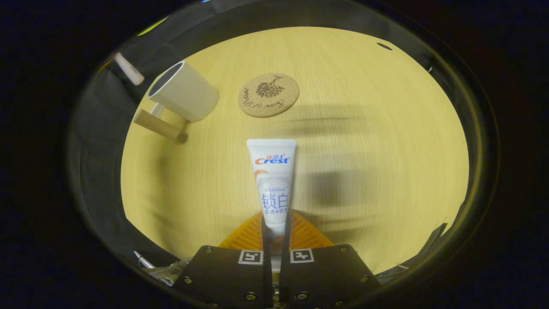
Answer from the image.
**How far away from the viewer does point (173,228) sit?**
Maybe 18.6 cm.

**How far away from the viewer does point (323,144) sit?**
Maybe 16.5 cm.

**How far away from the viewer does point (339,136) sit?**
Maybe 16.3 cm.

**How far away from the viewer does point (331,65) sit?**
Maybe 19.4 cm.

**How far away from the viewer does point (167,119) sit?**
Maybe 25.6 cm.

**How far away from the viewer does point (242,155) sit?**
Maybe 18.5 cm.

